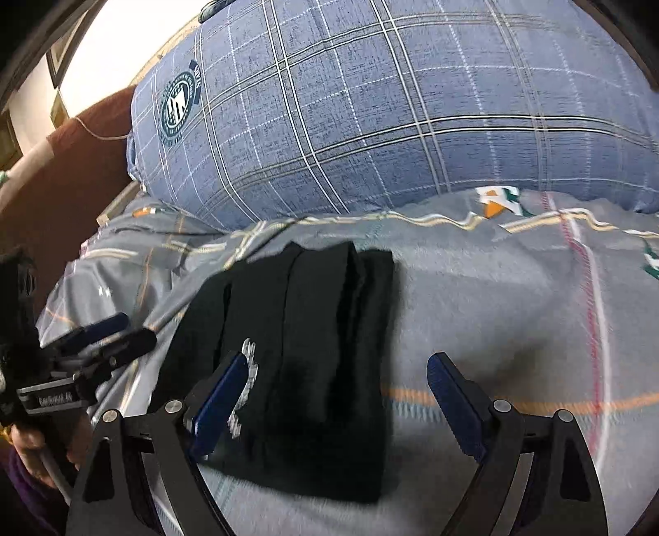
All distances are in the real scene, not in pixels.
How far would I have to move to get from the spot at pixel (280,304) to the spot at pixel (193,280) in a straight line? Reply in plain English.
The spot at pixel (280,304) and the spot at pixel (193,280) sit about 25.8 cm from each other.
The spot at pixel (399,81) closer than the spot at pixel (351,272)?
Nope.
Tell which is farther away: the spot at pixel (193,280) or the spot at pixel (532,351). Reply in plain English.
From the camera's viewpoint, the farther of the spot at pixel (193,280) and the spot at pixel (532,351) is the spot at pixel (193,280).
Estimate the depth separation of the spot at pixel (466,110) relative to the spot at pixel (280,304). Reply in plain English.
Measured from the camera, the spot at pixel (466,110) sits behind the spot at pixel (280,304) by 6.5 cm.
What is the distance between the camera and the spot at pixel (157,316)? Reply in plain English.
The spot at pixel (157,316) appears at a camera distance of 30.5 cm.
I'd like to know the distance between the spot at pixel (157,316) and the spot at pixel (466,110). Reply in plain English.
The Euclidean distance from the spot at pixel (157,316) to the spot at pixel (466,110) measures 50.1 cm.
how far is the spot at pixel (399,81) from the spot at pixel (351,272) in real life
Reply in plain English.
In the real scene, the spot at pixel (351,272) and the spot at pixel (399,81) are separated by 25.9 cm, point to point.
